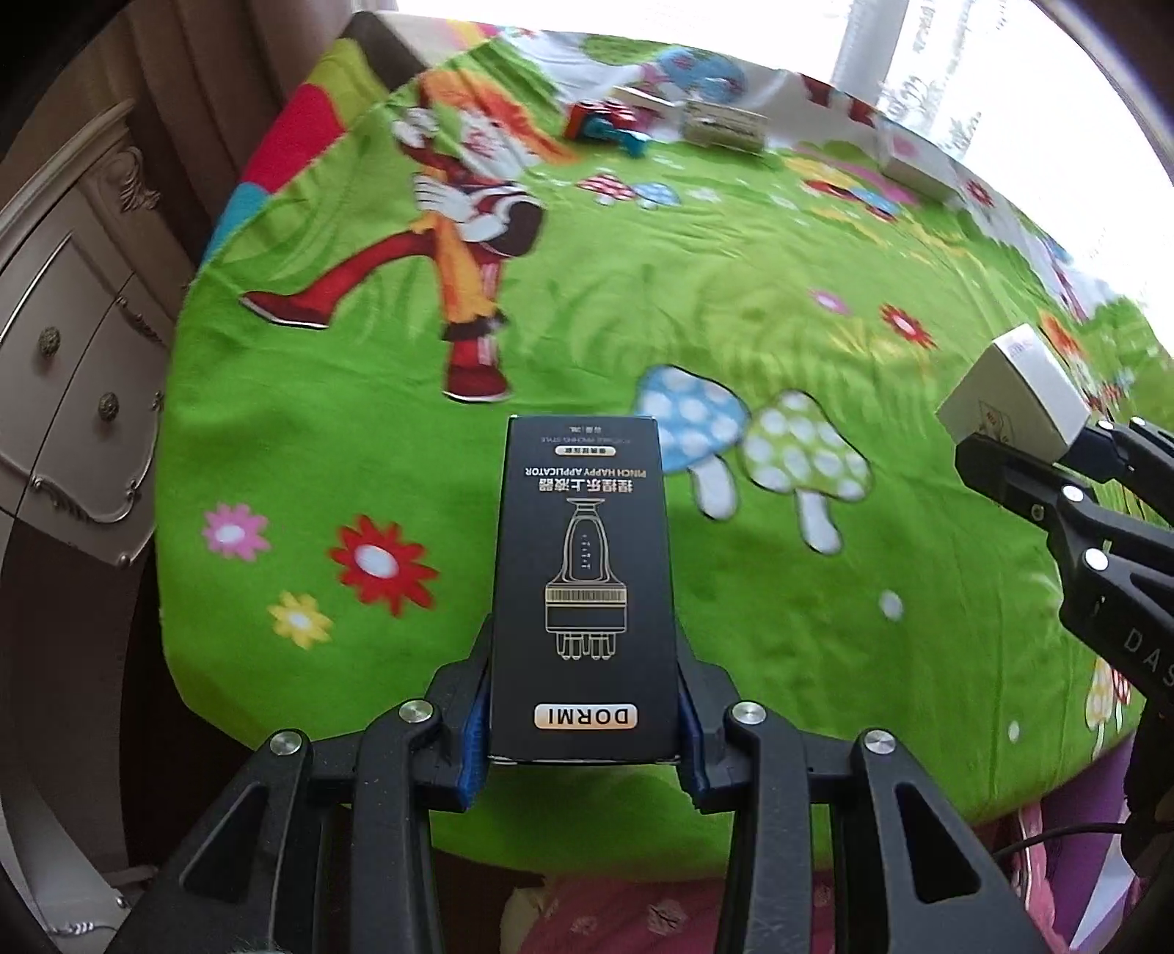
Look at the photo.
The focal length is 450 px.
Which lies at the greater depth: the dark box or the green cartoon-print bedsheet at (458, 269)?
The green cartoon-print bedsheet
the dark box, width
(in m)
About 0.037 metres
